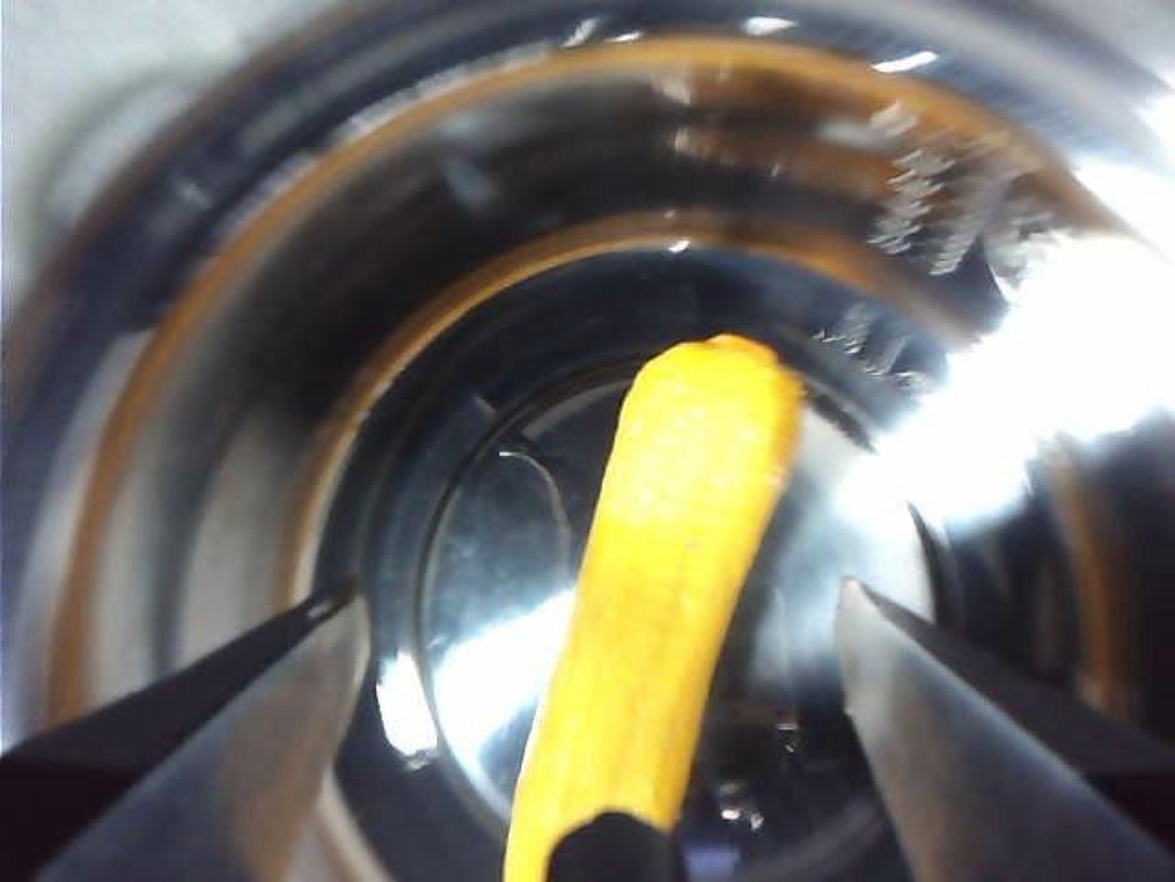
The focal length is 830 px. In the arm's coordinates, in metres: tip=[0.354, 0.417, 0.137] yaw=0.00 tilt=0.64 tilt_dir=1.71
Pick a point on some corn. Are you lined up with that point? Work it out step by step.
Corn: pixel (669, 588)
Spot straight below the gripper: (617, 610)
Gap right in the picture ~ 0.010 m
Gap up in the picture ~ 0.004 m
Picture right, in the arm's axes = (cos(yaw), sin(yaw)) = (cos(0.00), sin(0.00)) = (1.000, 0.000)
Picture up, in the arm's axes = (-sin(yaw), cos(yaw)) = (0.000, 1.000)
Move = gap right * picture right + gap up * picture up = 0.010 * (1.000, 0.000) + 0.004 * (0.000, 1.000) = (0.010, 0.004) m
Goal = tip + move = (0.354, 0.417) + (0.010, 0.004) = (0.364, 0.421) m
Distance to move = sqrt(0.010**2 + 0.004**2) = 0.011 m
Lined up (within 0.02 m)? 0.011 < 0.02, so yes
